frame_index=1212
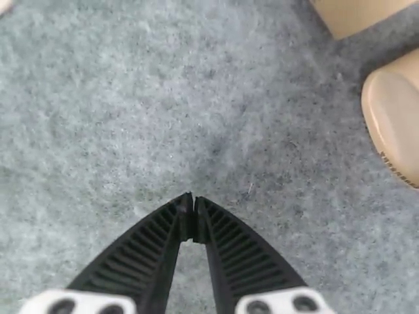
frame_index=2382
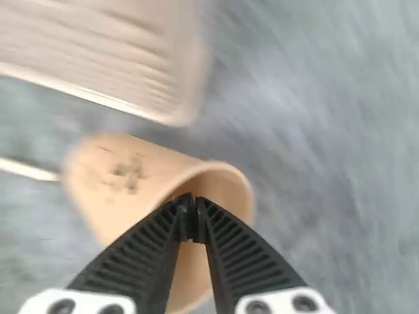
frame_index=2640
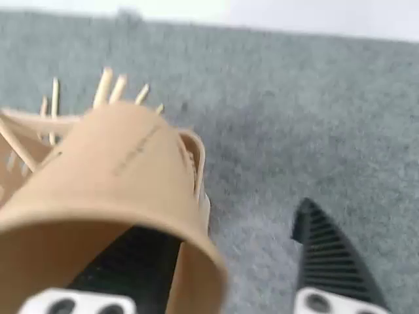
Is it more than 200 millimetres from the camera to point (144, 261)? no
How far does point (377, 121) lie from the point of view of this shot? around 363 millimetres
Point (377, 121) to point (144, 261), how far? around 358 millimetres
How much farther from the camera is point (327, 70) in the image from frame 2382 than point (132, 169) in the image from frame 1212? 84 millimetres
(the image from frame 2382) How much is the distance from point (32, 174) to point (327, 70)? around 227 millimetres
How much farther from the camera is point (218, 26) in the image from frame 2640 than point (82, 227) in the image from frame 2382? 218 millimetres
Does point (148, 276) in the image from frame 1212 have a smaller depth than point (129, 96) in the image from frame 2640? yes
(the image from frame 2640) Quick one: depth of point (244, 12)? around 397 millimetres
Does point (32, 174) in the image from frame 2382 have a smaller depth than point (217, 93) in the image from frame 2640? yes
